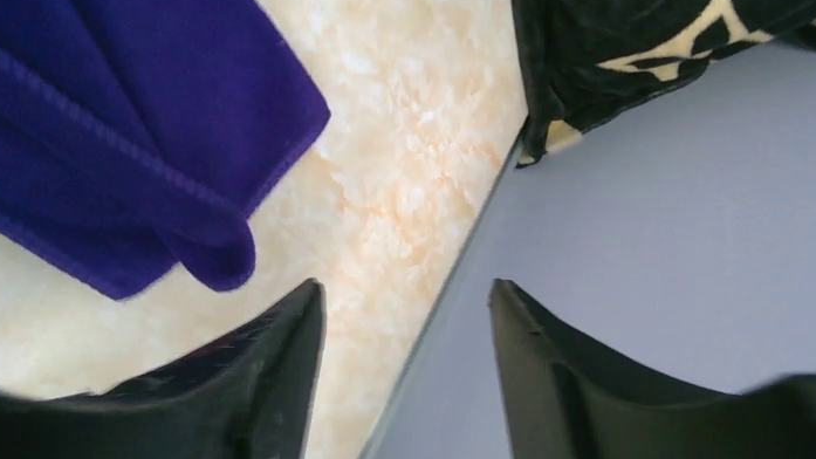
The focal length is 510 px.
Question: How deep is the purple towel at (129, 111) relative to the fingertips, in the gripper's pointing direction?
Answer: Around 8.1 centimeters forward.

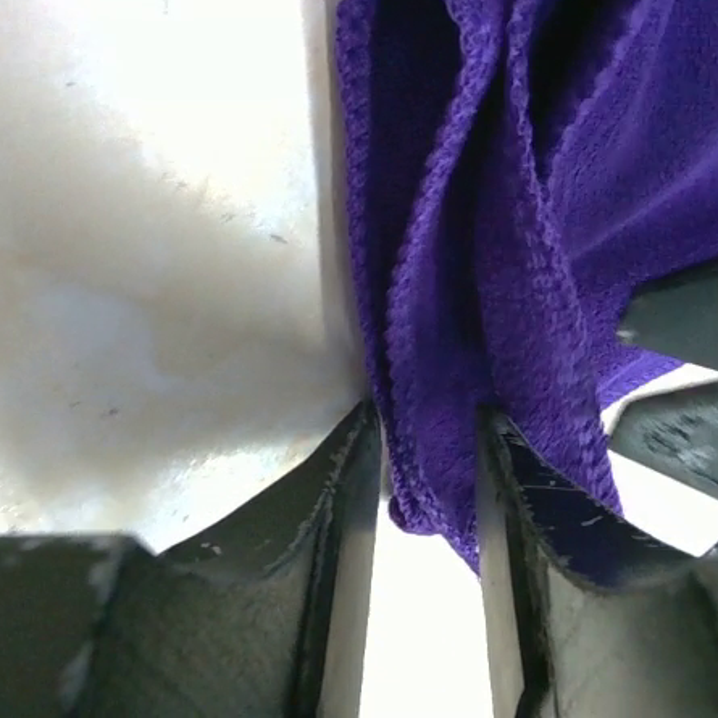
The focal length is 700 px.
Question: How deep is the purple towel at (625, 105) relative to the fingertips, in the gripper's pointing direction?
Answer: Around 4.4 centimeters forward.

